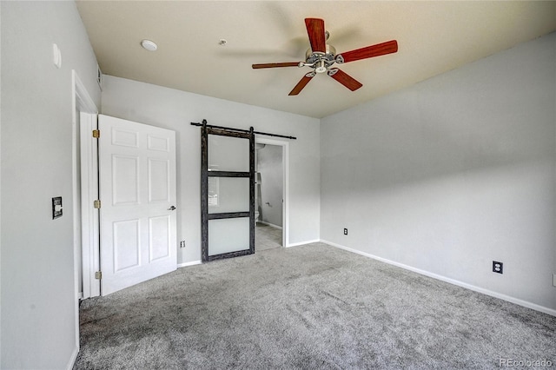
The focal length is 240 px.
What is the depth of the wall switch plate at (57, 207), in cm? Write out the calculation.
Edge pixels: (56, 196), (57, 218)
True size ≈ 12.4 cm
Size in the image = √((57 − 56)² + (218 − 196)²) = 22 px
Distance = focal length × true size / size in the image = 240 × 12.4 / 22 = 135.3 cm
